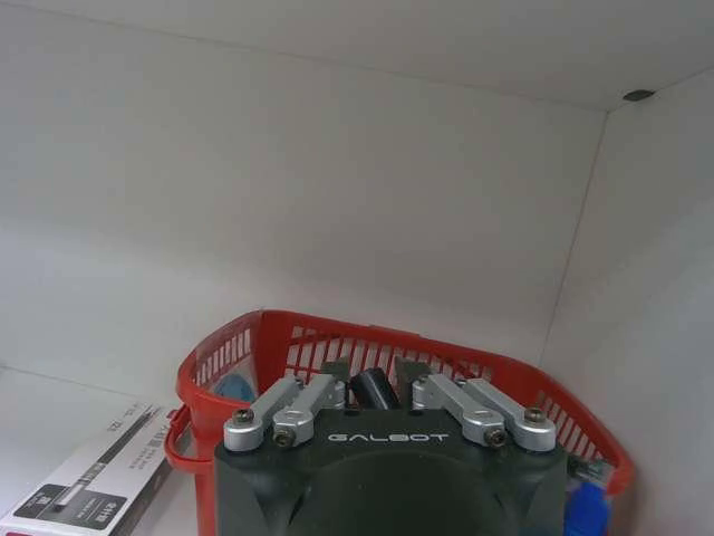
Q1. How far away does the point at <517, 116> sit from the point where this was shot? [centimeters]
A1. 34.9 cm

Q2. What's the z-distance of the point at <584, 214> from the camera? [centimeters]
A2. 35.2 cm

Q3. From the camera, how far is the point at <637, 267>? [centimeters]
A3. 26.5 cm

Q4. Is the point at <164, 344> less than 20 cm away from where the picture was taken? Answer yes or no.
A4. No

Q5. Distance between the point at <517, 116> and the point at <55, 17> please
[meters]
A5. 0.392 m

